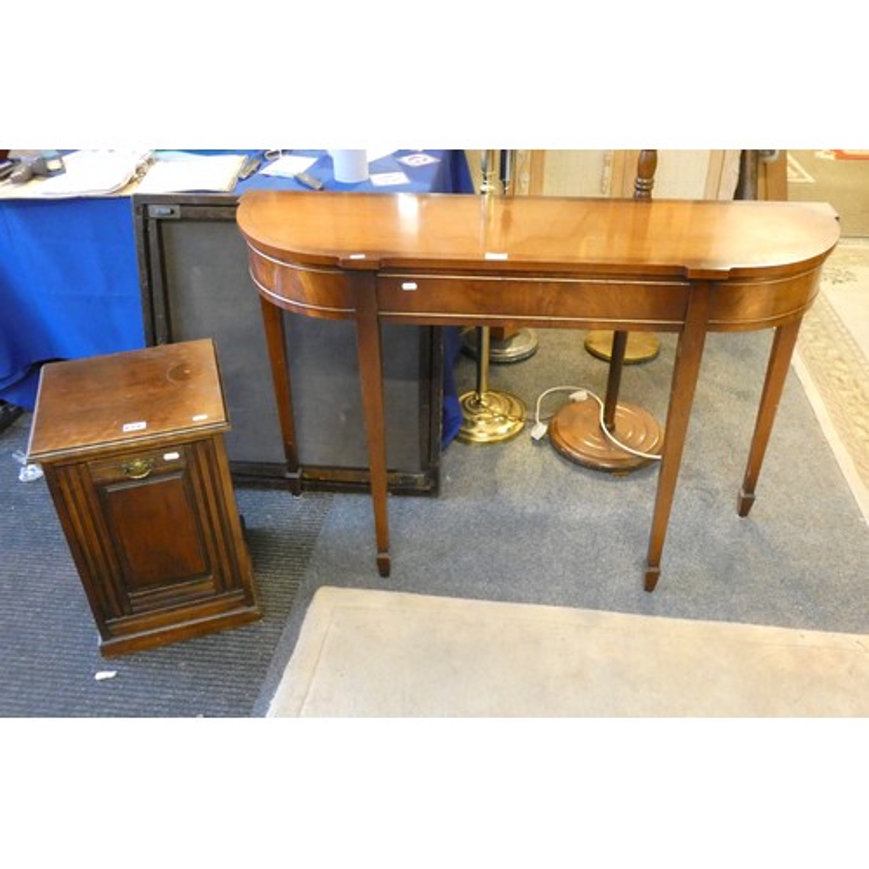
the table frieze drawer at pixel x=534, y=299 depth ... 8.3 ft.
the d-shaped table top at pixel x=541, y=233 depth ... 8.6 ft.
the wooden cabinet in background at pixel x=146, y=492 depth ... 8.6 ft.
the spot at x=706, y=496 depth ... 10.6 ft.
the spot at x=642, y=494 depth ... 10.7 ft.
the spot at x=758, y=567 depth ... 9.8 ft.
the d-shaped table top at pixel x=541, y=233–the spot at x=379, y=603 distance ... 3.2 ft.
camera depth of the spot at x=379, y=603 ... 9.5 ft.
